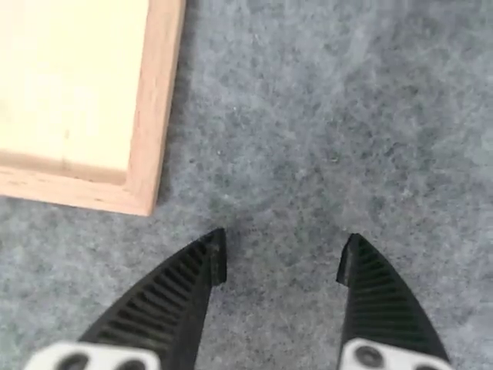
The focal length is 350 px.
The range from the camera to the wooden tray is 114 mm.
